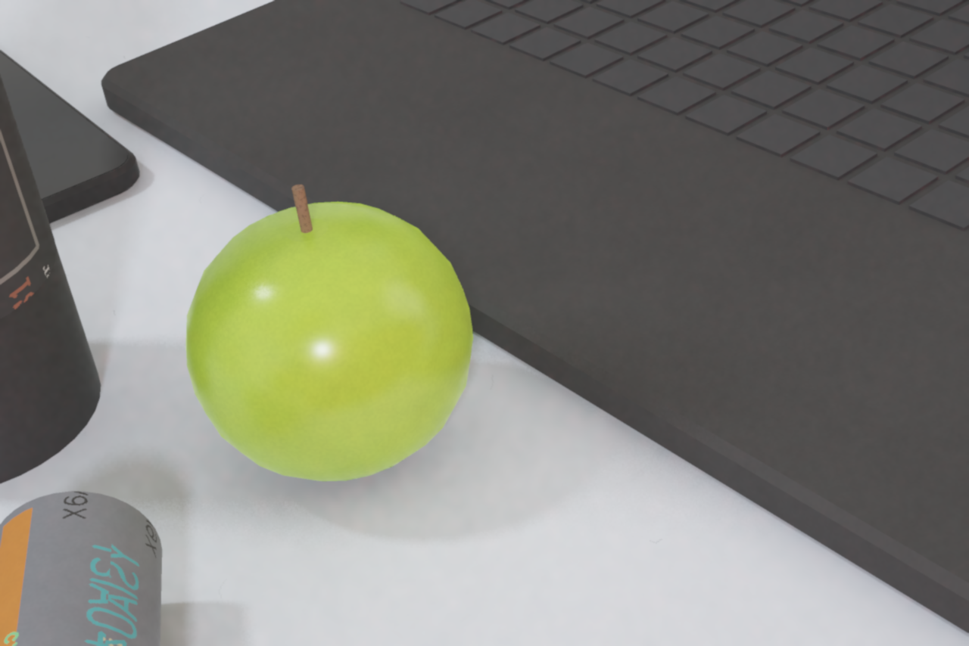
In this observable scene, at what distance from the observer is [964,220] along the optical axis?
0.364m

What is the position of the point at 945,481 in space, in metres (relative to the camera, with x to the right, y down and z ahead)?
(0.090, 0.031, 0.293)

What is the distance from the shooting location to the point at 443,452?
1.100ft

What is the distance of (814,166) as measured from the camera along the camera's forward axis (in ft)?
1.287

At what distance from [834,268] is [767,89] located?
9.2cm

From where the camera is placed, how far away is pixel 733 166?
15.70 inches

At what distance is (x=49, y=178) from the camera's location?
17.49 inches

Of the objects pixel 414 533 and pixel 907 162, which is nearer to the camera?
pixel 414 533

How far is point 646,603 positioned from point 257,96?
0.237 metres

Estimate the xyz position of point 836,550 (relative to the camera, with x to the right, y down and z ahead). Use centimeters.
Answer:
(6.9, 4.5, 29.4)

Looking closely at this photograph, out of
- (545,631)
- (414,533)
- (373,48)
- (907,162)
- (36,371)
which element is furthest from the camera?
(373,48)

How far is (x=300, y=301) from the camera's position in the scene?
0.297m

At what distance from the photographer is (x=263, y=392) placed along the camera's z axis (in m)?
0.299

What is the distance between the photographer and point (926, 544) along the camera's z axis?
0.280m

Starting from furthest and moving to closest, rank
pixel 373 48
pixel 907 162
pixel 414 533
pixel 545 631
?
pixel 373 48 > pixel 907 162 > pixel 414 533 > pixel 545 631

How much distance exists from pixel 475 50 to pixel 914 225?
0.542 ft

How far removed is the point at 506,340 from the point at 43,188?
0.537 feet

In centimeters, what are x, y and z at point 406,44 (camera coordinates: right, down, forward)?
(-2.5, -9.0, 48.4)

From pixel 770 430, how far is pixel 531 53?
19.3 cm

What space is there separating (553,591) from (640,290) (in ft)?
0.290

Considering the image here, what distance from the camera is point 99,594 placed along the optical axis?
267 mm

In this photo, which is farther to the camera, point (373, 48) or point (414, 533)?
point (373, 48)
